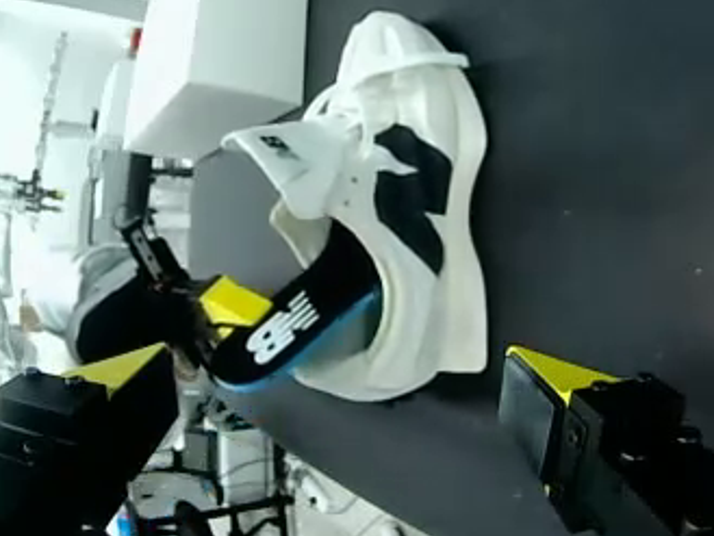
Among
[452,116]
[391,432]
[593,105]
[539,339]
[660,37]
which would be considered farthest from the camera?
[391,432]

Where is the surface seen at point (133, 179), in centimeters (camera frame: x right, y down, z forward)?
(-78.5, -29.2, 145.7)

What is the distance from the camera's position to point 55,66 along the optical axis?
3.034 metres

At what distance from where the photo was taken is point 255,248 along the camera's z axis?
1.910ft

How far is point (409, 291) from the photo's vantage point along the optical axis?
0.879ft

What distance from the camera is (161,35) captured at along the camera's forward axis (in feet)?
1.778

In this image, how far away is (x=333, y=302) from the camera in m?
0.257

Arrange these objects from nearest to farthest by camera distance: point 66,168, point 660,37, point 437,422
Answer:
point 660,37 → point 437,422 → point 66,168

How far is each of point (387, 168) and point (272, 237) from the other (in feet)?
0.961

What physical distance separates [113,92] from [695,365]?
1780 millimetres

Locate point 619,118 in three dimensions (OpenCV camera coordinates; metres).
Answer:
(0.153, -0.080, 0.224)

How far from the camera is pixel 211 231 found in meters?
0.717

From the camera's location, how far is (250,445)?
1892mm

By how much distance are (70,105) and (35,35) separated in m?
0.914

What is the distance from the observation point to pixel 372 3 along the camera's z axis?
1.313 feet

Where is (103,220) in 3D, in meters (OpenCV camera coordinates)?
(-1.158, -0.183, 1.869)

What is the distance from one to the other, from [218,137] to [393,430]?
47.1 centimetres

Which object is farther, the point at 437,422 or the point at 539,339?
the point at 437,422

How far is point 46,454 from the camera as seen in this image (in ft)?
0.196

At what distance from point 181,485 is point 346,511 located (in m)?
1.053

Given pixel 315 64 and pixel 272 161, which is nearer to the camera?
pixel 272 161

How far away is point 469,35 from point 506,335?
0.721 feet

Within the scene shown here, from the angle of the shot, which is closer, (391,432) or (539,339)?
(539,339)
